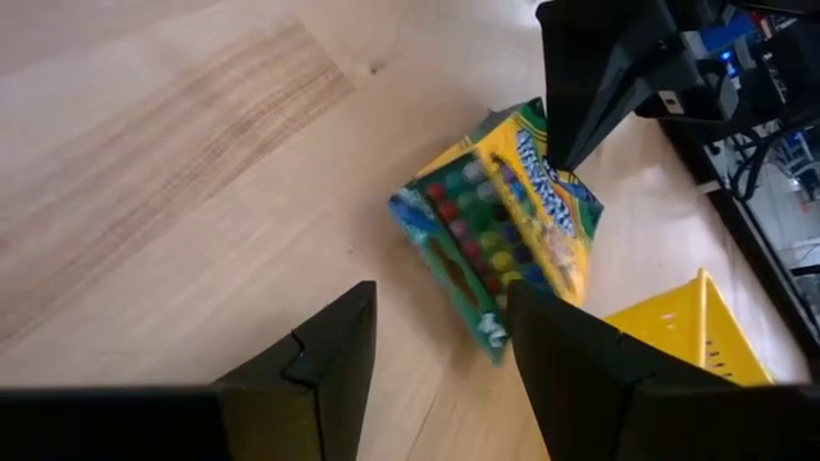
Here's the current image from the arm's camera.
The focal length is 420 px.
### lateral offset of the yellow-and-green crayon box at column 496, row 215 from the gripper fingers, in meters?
0.020 meters right, approximately.

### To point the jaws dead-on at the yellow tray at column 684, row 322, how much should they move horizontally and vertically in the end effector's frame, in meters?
It's 0.100 meters right and 0.037 meters down in the gripper's frame.

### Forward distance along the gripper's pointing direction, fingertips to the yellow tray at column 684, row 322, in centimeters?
Approx. 4.5 centimeters.

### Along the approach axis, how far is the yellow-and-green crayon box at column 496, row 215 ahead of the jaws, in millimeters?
The yellow-and-green crayon box at column 496, row 215: 42 millimeters.

